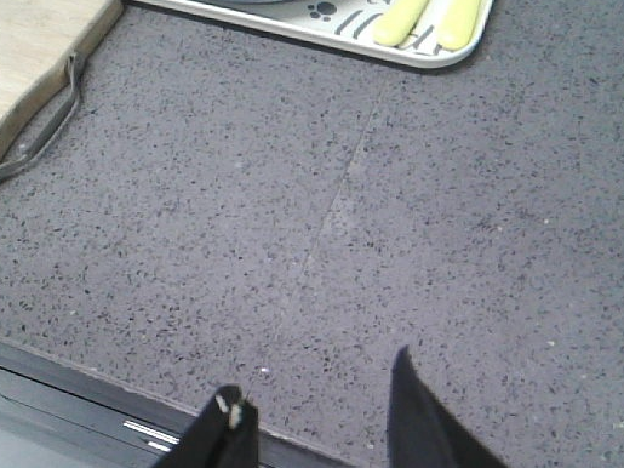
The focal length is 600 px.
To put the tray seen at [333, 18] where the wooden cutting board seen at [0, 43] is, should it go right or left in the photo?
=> left
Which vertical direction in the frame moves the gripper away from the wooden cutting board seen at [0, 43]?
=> down
